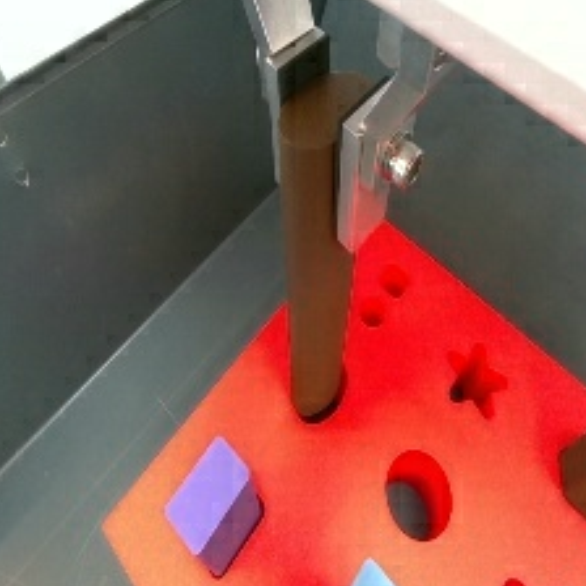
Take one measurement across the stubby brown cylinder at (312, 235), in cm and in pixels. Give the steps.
True span ≈ 14.5 cm
Edge pixels: (298, 411), (326, 77)
Span in the image = √((326 − 298)² + (411 − 77)²) = 335 px
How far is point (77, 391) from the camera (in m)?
0.295
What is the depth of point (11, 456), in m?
0.272
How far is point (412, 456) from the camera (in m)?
0.234
